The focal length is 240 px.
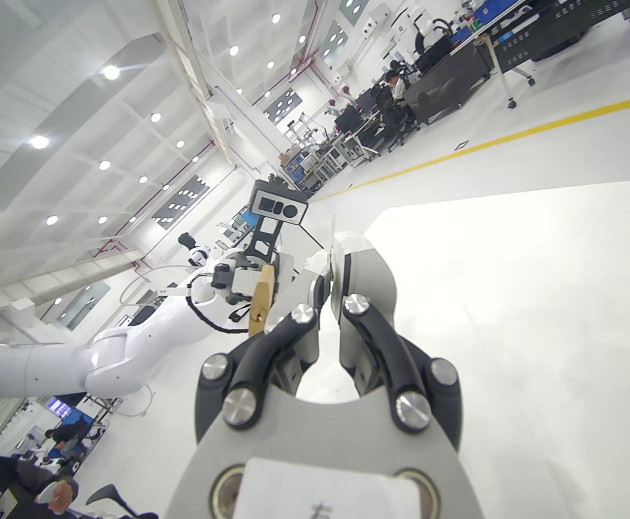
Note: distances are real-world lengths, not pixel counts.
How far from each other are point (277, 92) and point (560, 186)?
6792mm

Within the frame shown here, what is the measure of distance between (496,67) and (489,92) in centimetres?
116.3

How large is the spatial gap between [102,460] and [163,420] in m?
1.48

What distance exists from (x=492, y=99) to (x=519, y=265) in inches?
140.49

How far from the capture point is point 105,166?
13.797ft

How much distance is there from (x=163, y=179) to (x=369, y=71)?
604.9 cm

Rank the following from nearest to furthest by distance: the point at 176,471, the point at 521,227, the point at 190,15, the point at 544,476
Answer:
the point at 544,476
the point at 521,227
the point at 176,471
the point at 190,15

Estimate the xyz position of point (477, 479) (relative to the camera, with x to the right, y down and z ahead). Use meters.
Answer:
(0.139, 0.203, 0.182)

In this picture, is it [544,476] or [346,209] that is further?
[346,209]

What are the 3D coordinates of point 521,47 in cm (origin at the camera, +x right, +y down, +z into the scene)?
(172.8, -169.8, 179.2)

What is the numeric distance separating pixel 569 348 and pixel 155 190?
25.526ft

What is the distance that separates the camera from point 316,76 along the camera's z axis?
20.618 feet

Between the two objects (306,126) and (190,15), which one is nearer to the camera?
(190,15)

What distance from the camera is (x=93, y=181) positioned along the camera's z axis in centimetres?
426.9

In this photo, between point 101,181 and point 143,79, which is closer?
point 143,79

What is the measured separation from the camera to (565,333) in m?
0.21

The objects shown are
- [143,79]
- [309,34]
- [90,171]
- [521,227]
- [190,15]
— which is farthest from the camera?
[309,34]

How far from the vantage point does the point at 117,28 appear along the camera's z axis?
2354 mm

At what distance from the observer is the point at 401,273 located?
464 millimetres

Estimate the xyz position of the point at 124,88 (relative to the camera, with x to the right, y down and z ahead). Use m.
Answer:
(-2.976, -2.442, 3.303)

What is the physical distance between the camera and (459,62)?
10.577ft

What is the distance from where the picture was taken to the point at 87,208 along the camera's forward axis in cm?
471.8

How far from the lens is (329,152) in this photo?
5865 mm
